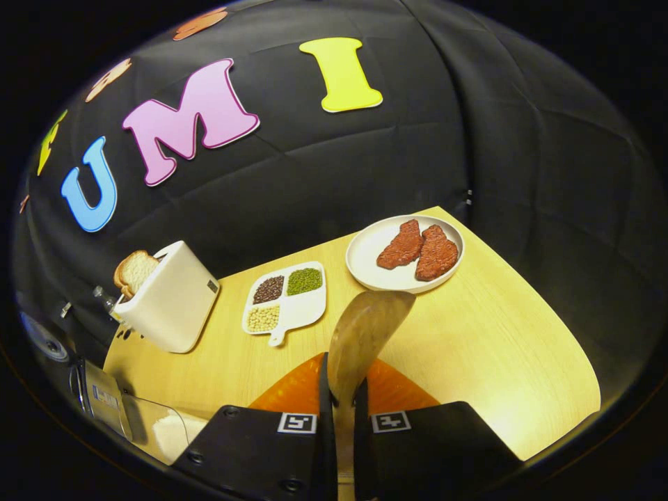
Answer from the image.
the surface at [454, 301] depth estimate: 10.1 in.
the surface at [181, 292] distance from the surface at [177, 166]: 14.1 in.
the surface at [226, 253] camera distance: 23.3 in.
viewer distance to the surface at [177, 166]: 16.9 in.
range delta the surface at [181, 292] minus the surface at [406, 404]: 11.3 in.
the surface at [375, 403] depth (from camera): 3.0 in.
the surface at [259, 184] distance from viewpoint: 20.3 in.
